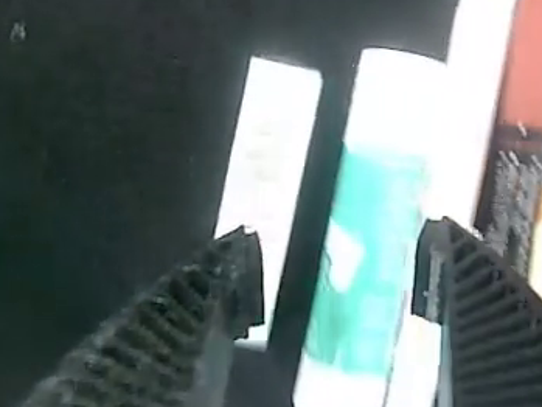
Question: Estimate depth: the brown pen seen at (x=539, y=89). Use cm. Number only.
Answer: 15.6

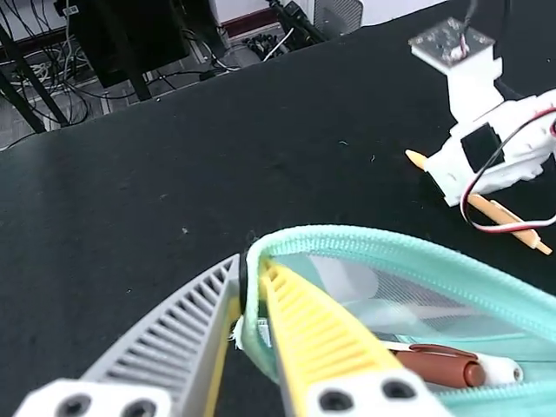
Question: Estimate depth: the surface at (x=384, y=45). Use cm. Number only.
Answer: 44.9

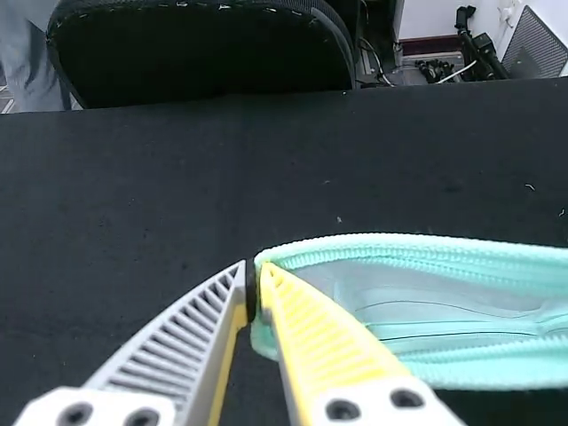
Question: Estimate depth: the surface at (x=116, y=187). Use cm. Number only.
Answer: 37.7

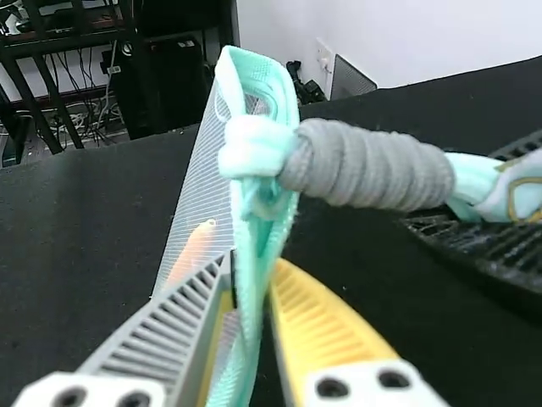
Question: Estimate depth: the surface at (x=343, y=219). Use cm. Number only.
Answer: 36.0

